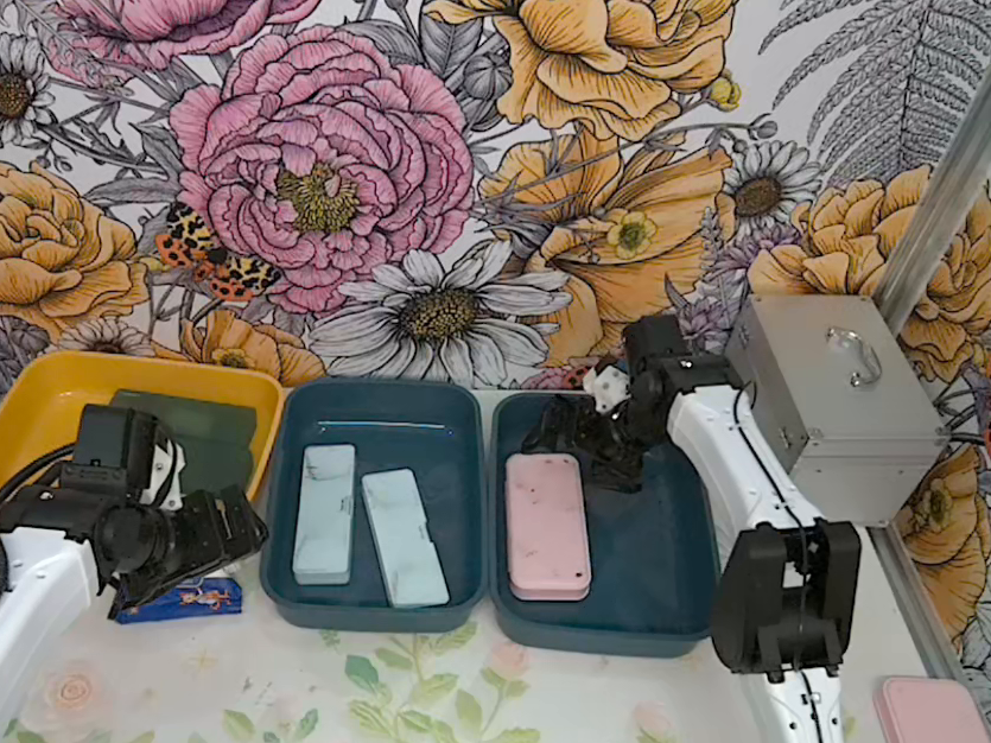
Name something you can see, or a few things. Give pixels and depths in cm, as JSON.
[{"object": "small teal plastic tray", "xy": [312, 411], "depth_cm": 113.4}]
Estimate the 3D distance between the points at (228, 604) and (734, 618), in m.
0.54
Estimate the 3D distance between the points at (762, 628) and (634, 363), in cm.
34.5
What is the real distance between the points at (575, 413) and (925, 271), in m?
0.48
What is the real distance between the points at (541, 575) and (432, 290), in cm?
38.7
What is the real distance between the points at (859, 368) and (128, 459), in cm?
84.7
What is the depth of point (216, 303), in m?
1.16
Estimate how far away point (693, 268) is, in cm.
112.0
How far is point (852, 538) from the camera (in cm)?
70.0
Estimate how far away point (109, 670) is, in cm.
99.0
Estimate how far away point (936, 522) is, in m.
1.08
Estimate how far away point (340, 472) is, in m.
1.12
